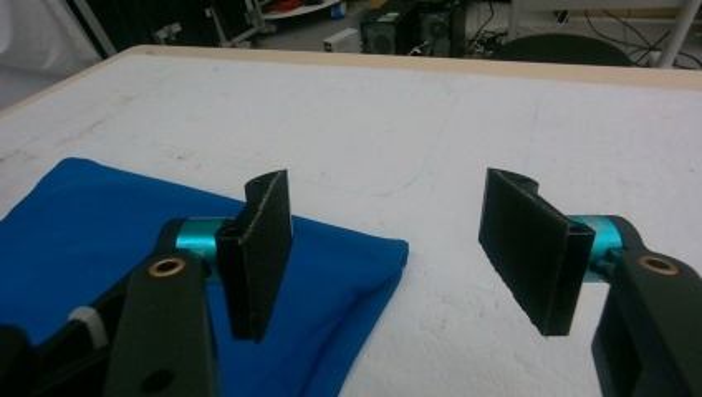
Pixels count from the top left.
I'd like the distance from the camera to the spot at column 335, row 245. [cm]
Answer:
22.6
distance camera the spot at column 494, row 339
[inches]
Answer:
7.0
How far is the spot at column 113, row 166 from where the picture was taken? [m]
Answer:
0.361
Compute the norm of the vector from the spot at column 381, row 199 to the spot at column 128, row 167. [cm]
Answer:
25.9
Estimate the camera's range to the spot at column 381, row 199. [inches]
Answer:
10.4
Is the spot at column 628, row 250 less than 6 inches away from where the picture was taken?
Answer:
Yes
